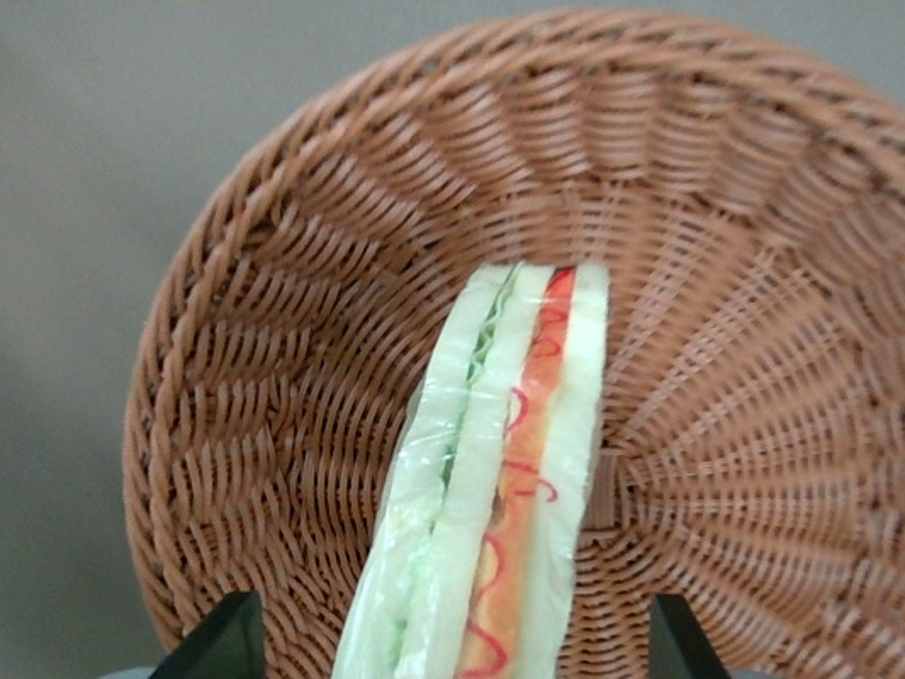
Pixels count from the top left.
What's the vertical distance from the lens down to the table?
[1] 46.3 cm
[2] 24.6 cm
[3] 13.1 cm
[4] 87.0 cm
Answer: 2
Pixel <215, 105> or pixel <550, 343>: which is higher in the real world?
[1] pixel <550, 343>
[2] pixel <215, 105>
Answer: 1
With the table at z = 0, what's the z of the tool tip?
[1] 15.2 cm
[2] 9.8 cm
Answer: 2
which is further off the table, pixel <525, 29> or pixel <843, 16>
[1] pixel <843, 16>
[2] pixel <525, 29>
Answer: 2
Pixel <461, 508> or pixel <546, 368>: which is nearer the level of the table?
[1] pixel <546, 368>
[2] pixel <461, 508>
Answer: 1
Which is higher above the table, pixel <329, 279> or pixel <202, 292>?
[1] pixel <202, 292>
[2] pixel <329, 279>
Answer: 1
